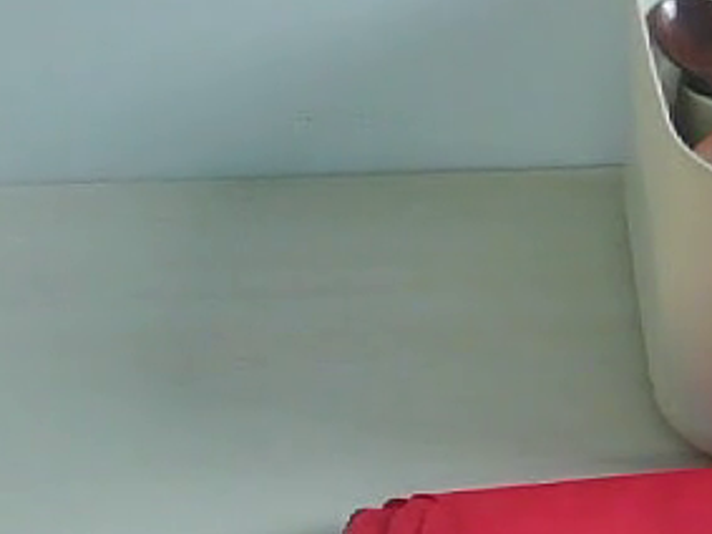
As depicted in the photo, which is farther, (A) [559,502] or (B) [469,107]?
(B) [469,107]

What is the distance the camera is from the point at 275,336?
0.57 meters

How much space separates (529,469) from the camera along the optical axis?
0.50m

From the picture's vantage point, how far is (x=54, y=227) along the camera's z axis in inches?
25.07

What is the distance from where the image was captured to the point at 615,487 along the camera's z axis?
1.488 ft

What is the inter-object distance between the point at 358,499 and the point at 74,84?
0.27 meters

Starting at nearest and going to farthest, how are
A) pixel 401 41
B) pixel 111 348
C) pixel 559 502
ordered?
pixel 559 502 < pixel 111 348 < pixel 401 41

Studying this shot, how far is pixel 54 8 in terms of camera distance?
608mm

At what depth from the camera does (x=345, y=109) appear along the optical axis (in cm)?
64.4

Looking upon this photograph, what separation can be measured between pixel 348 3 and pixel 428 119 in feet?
0.25

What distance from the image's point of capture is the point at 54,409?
1.756 ft

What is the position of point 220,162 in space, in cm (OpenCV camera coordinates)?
(-7.0, -5.4, 66.4)

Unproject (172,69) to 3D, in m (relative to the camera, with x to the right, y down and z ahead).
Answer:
(-0.088, -0.096, 0.628)

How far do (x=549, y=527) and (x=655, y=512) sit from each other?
0.04 metres

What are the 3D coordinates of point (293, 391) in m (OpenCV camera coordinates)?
(-0.027, 0.054, 0.539)

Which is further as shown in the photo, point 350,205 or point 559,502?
point 350,205

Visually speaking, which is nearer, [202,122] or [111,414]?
[111,414]

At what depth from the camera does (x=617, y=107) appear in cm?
64.6

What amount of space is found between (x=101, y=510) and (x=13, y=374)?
93 millimetres

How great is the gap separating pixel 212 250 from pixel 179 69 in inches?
3.54

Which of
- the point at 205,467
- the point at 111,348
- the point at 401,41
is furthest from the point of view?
the point at 401,41

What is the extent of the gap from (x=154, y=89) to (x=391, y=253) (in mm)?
142

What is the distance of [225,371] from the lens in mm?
550
